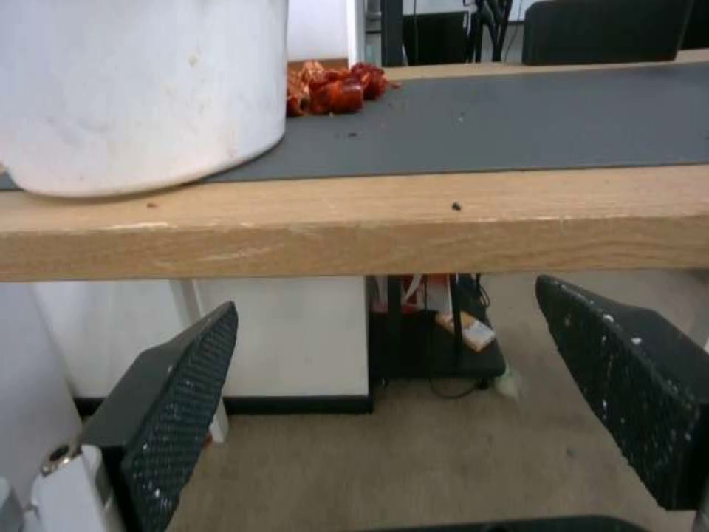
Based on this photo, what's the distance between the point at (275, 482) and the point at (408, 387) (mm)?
Approximately 466 mm.
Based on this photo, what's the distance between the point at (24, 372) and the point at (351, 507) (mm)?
Approximately 921 mm.
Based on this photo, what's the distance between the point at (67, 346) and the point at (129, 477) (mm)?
Approximately 1322 mm.
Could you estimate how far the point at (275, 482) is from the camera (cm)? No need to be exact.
The point at (275, 482) sits about 96 cm away.
